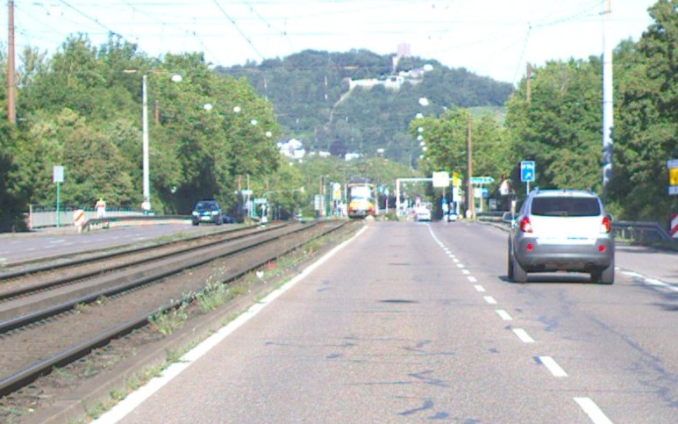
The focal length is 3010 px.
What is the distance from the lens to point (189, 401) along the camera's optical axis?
71.5ft

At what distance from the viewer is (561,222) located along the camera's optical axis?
5313cm

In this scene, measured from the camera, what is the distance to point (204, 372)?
2519 centimetres

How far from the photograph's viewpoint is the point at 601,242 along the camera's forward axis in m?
53.0

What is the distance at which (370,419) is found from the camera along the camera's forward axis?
20182 millimetres

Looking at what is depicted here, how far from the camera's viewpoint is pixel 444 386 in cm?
2389

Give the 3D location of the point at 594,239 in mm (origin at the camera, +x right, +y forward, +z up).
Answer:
(4506, 53009, -470)

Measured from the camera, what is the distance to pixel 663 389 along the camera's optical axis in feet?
78.4

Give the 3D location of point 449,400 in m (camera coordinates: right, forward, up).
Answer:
(0.81, 22.15, -1.38)

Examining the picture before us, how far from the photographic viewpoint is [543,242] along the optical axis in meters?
56.1

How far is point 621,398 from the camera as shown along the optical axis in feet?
74.1
